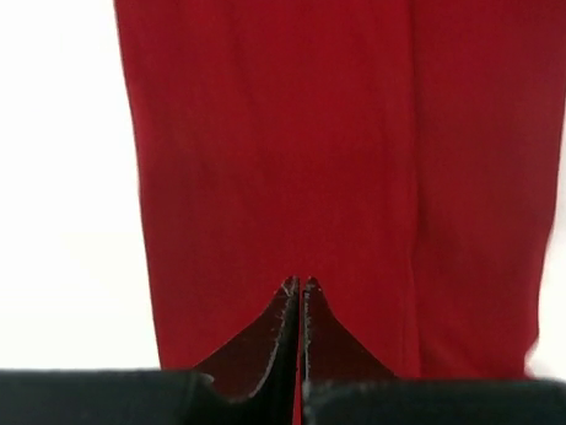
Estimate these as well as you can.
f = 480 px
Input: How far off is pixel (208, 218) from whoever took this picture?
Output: 0.255 metres
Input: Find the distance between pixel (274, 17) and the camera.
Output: 0.233 metres
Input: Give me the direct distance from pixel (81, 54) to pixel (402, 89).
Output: 0.161 metres
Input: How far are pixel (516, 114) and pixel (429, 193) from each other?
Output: 0.056 metres
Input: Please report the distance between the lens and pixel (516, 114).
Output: 0.225 metres
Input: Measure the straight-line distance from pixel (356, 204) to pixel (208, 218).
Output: 0.078 metres
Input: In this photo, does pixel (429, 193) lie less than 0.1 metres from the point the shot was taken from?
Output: no
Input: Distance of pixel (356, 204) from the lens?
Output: 0.241 metres
